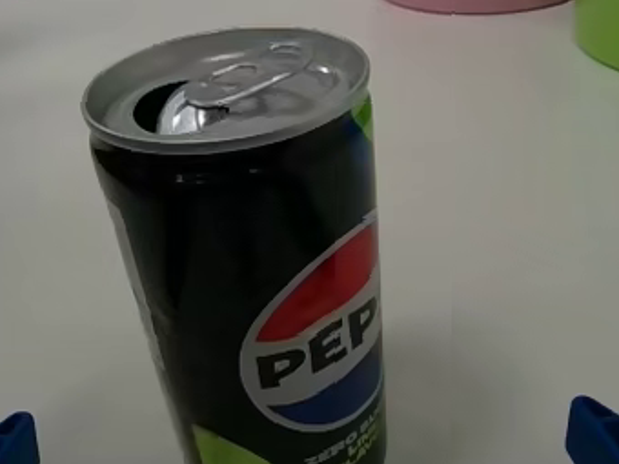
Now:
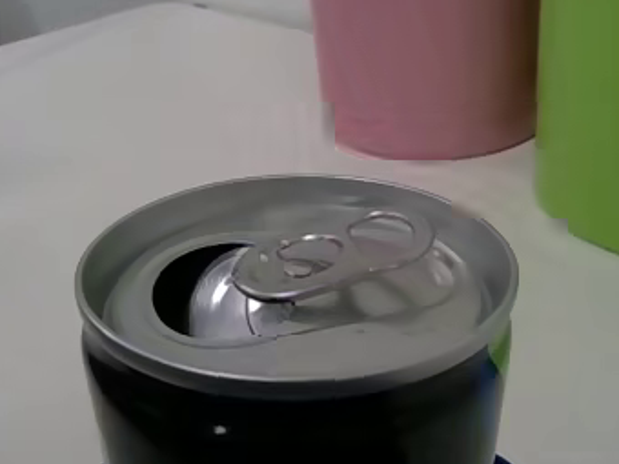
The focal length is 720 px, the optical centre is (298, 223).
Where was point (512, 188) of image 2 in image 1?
[552, 36]
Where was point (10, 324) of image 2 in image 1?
[83, 128]
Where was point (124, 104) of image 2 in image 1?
out of view
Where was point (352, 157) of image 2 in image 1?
[399, 14]
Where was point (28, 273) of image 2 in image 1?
hidden
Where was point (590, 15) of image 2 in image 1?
out of view
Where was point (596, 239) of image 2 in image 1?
out of view
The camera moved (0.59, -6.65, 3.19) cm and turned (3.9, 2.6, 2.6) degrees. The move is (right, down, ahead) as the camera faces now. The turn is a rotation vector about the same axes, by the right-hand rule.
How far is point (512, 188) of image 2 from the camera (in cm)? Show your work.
Same point in image 1: (552, 36)
Lens distortion: small
Corrected for the turn = (552, 36) rotated by (-3.9, -2.6, -2.6) degrees = (505, 80)
Shift in y = 80 − 188 = -108 px
Pixels from centre = 80 − 223 = -143 px
Depth = (focal length × move down − pixels from centre × move ahead) / shift = (720 × (-6.65) − (-143) × 3.19) / (-108) = (-4788 − (-456.17)) / (-108) = -4331.83 / (-108) = 40.1 cm
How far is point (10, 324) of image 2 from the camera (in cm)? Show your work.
Same point in image 1: (83, 128)
Lens distortion: small
Corrected for the turn = (83, 128) rotated by (-3.9, -2.6, -2.6) degrees = (45, 187)
Shift in y = 187 − 324 = -137 px
Pixels from centre = 187 − 223 = -36 px
Depth = (focal length × move down − pixels from centre × move ahead) / shift = (720 × (-6.65) − (-36) × 3.19) / (-137) = (-4788 − (-114.84)) / (-137) = -4673.16 / (-137) = 34.1 cm
